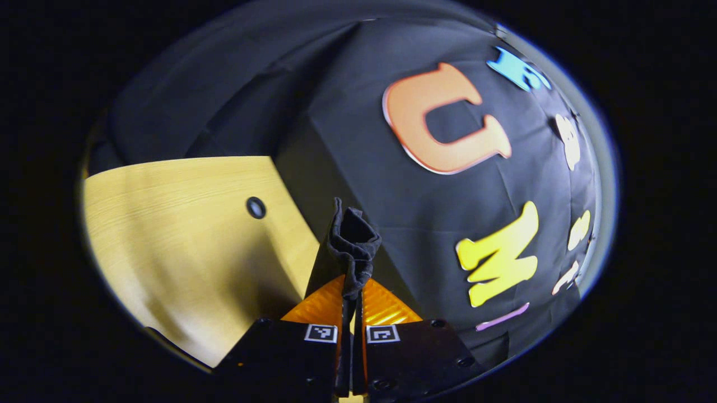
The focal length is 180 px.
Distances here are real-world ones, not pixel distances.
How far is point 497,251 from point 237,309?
621 millimetres

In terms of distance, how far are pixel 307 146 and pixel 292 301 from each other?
0.397 meters

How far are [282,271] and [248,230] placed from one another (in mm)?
117

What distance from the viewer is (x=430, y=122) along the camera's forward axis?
34.4 centimetres

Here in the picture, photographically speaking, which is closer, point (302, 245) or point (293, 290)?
point (293, 290)

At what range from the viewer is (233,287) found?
8.03 inches

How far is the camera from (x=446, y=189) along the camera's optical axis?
0.377m

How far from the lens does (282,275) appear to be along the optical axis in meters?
0.320

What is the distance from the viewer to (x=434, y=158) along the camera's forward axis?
0.364 meters

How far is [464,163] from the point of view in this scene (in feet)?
1.171

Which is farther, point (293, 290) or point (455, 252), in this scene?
point (455, 252)

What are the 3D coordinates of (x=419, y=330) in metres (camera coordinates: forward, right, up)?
(0.056, 0.027, -0.062)

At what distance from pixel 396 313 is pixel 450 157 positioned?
1.278 feet

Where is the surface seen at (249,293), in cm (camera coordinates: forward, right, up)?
(22.4, -18.0, -16.6)

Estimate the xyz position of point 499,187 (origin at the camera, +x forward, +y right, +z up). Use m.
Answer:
(0.355, 0.369, 0.053)

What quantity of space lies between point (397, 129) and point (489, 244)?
16.57 inches

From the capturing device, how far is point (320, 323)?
0.069m

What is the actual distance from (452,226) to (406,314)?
1.248 ft

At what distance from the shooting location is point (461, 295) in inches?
17.06

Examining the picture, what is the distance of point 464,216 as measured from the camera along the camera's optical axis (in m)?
0.385
